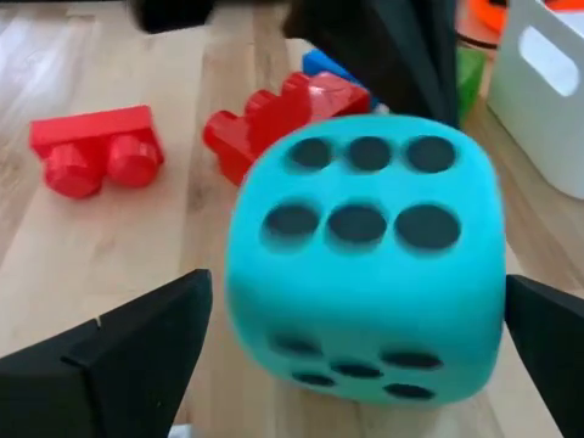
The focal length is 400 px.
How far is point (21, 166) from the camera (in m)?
0.242
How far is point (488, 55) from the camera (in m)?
0.349
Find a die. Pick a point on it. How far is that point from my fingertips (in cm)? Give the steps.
Where the fingertips would meet: pixel (360, 288), depth ≈ 10.9 cm
Die: pixel (365, 257), depth ≈ 10.2 cm
Ahead = object depth − fingertip depth = 10.2 − 10.9 = -0.7 cm
Right of the fingertips ≈ 0.1 cm
Down from the fingertips ≈ -0.9 cm
Straight-line distance = √(ahead² + right² + down²) = √((-0.7)² + 0.1² + (-0.9)²) = 1.1 cm
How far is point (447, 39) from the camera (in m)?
0.147
